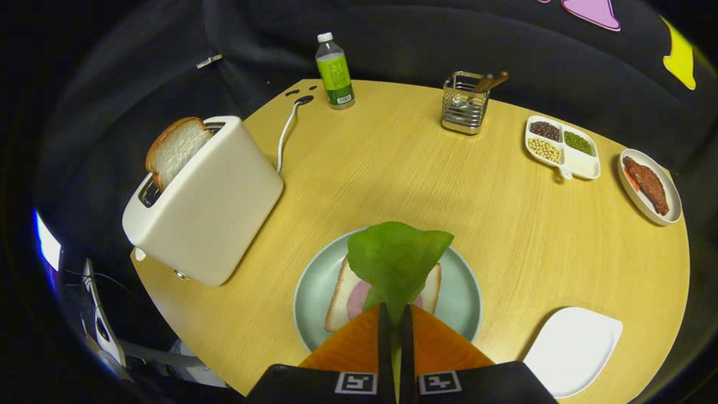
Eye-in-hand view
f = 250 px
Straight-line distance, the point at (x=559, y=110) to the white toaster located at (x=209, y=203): 72.9 centimeters.
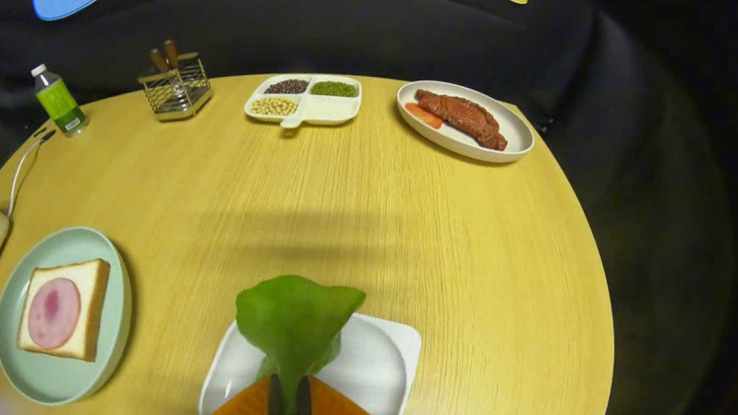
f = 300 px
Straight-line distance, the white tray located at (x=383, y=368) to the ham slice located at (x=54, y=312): 29.7 centimeters.
